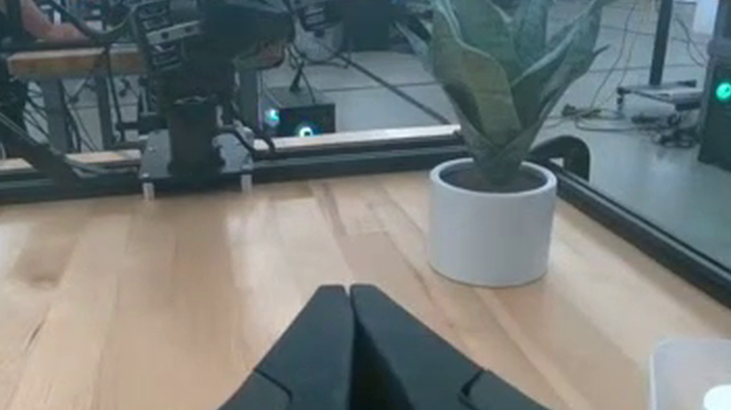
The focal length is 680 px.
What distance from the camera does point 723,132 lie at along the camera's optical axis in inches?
142.95

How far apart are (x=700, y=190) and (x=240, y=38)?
3.22m

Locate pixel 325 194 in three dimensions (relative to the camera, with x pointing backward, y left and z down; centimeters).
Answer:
(-71.0, 4.4, -1.1)

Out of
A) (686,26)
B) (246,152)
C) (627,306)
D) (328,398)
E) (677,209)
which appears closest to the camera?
(328,398)

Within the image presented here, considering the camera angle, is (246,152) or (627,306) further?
(246,152)

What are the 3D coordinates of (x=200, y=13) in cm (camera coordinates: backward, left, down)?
(-55.7, 13.9, -16.1)

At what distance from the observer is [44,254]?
567 millimetres

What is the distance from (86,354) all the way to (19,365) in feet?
0.14

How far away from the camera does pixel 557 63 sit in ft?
1.52

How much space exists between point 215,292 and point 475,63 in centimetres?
25.2

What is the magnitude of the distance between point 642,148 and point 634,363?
3824mm

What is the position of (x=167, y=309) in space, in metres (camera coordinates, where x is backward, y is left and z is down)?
(-0.483, 0.146, 0.077)

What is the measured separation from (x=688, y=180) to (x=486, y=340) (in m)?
3.39

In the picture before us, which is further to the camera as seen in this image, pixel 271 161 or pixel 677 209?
pixel 677 209

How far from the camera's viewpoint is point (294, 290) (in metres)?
0.51

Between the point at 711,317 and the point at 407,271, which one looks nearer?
the point at 711,317

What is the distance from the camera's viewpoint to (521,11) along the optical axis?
1.611ft

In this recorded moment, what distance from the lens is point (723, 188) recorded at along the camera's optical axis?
3.36 meters

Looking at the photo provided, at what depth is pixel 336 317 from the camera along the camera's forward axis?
0.292 feet

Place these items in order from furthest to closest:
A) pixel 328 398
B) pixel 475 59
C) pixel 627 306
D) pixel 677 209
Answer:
pixel 677 209 → pixel 627 306 → pixel 475 59 → pixel 328 398

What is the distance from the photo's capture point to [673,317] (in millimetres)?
483

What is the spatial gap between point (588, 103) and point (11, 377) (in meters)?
4.53

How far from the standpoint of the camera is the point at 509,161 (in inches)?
20.38
